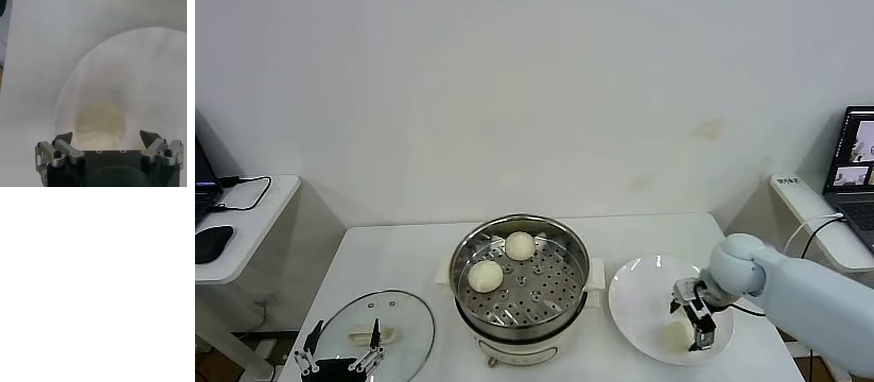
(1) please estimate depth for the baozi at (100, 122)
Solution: 266 millimetres
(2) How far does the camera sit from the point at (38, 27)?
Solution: 260 millimetres
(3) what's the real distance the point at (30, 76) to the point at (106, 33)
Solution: 135 millimetres
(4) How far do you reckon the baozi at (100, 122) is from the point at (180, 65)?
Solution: 158 millimetres
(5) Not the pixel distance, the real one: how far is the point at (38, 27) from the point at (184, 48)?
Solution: 227 millimetres
